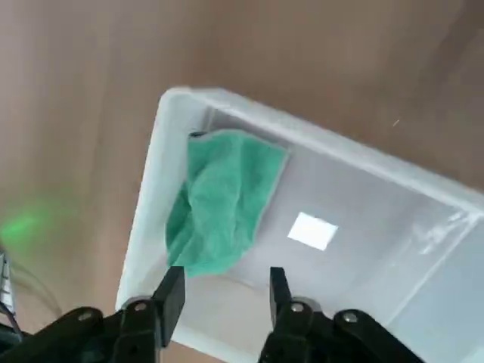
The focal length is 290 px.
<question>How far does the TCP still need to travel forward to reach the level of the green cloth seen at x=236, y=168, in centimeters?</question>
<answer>14.2 centimeters.</answer>
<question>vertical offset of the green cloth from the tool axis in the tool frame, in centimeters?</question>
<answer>5.0 centimeters up.</answer>
